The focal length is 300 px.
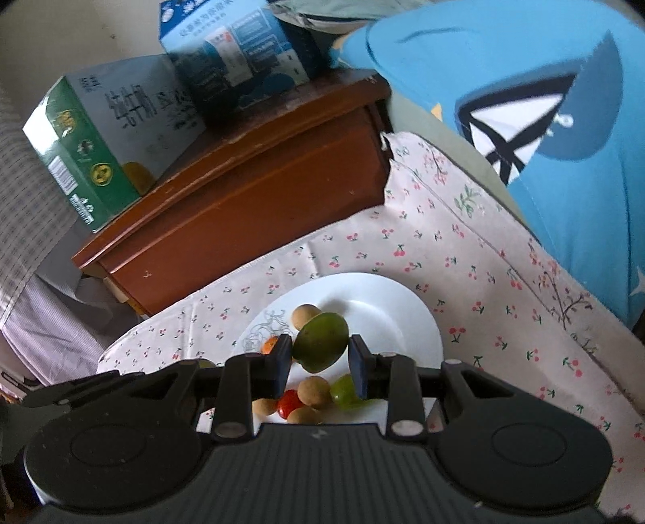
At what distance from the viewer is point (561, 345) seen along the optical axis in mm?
147

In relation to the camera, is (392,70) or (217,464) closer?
(217,464)

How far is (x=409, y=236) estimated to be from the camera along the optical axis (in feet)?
1.077

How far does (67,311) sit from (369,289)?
618 mm

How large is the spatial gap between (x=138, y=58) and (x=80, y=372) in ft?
2.251

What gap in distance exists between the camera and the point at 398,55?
20.7cm

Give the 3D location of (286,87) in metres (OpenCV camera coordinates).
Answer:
(-0.055, -0.316, 0.446)

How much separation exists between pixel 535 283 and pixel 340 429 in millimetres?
180

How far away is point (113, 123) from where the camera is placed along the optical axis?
0.911 feet

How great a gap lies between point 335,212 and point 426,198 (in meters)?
0.135

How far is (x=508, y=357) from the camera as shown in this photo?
0.192 m

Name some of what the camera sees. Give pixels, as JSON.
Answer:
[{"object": "checked cloth", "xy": [24, 193]}]

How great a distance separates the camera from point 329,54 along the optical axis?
43.1 cm

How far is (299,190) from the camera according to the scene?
1.195 feet

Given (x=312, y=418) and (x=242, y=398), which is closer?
(x=242, y=398)

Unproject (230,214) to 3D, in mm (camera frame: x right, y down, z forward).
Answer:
(-111, -72, 366)

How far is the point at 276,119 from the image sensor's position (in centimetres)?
29.0

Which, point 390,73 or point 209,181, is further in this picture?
point 209,181
